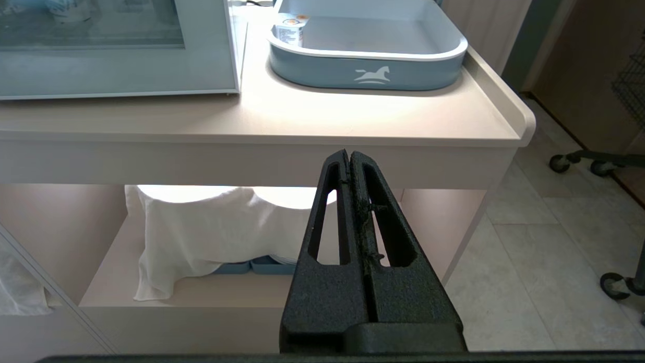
What's the depth to the cup at (289, 29) in mm?
560 millimeters
How far does the spot at (486, 338) lie from the point of view of this shot in mm?
1165 millimeters
Let me know the depth of the spot at (180, 71). (Unit: mm)
459 millimeters
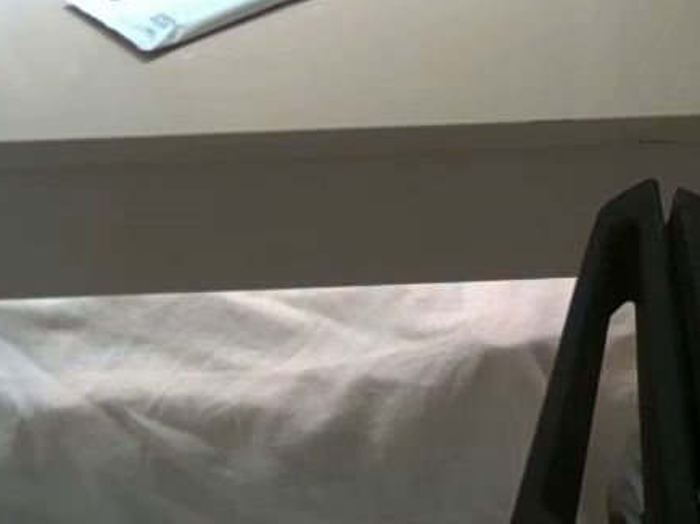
What's the depth to the spot at (417, 338) in mm?
805 millimeters
How far does the table at (189, 204) lie from the point of view of this shot in mm?
546 millimeters
Let me know the depth of the spot at (541, 63). (Unit: mm)
531 millimeters
